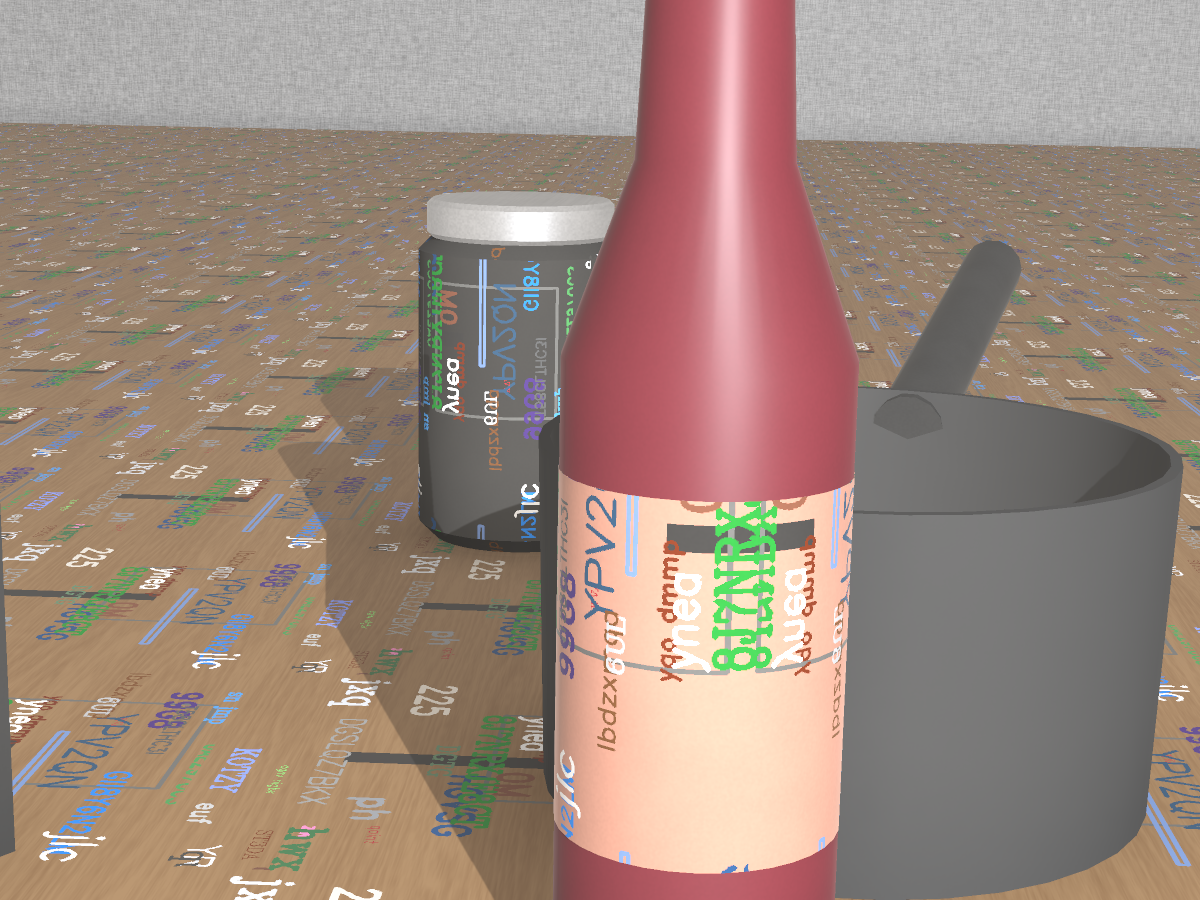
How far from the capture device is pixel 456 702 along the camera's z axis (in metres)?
0.62

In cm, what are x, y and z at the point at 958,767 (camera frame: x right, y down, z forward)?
(8.4, 7.5, 47.7)

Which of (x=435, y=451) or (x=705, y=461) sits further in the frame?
(x=435, y=451)

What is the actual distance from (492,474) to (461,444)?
0.02m

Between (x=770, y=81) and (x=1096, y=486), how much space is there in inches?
9.40

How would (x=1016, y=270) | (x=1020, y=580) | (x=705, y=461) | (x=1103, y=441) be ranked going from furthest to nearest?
(x=1016, y=270) > (x=1103, y=441) > (x=1020, y=580) > (x=705, y=461)

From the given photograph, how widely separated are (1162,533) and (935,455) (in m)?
0.12

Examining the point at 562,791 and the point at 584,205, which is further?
the point at 584,205

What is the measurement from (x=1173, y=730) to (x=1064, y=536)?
0.523 feet

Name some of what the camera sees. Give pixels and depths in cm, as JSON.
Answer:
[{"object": "jar", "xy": [496, 353], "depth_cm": 77.3}]

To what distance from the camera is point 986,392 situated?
3.827 ft

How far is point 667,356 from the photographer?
0.38 meters

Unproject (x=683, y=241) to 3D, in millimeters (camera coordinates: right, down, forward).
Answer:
(16, -39, 383)

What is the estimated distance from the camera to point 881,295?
1.58m

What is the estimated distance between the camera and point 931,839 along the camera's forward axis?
481mm

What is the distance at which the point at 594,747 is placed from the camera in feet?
1.32

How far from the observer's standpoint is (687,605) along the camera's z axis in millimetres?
388

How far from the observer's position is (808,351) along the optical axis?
38.5cm
